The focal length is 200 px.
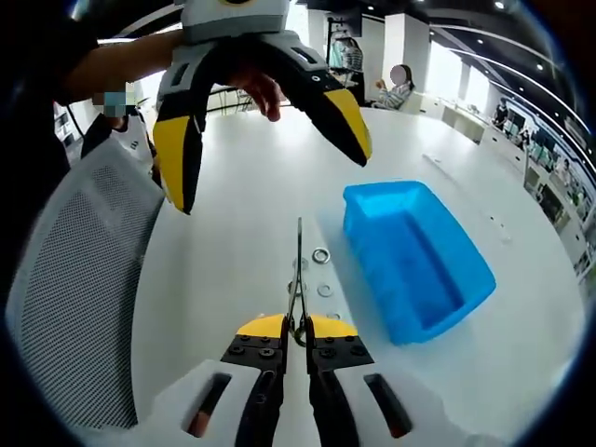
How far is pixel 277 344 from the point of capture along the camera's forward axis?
7.4 centimetres

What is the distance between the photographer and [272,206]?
26.3 centimetres

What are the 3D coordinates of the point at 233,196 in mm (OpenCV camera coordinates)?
(-98, -47, 280)

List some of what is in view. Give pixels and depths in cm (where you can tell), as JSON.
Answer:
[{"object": "tweezers", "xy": [298, 269]}, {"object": "washers", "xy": [320, 255], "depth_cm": 20.9}]

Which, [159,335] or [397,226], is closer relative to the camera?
[159,335]

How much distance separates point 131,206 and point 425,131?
2.811 feet

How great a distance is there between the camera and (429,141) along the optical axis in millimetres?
483

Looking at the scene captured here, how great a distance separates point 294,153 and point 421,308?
33.9cm

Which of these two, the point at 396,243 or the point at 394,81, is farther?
the point at 394,81

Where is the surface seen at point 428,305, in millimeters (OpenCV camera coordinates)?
(134, 81, 160)

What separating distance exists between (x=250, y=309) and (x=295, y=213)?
133 mm

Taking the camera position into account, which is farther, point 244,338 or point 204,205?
point 204,205

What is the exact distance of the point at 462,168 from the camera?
0.38m

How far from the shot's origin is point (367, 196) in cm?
21.3

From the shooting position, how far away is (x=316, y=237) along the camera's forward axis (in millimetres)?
226

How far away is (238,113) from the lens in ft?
2.08

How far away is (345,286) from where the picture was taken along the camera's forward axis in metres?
0.18

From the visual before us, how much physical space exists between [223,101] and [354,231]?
13.484ft
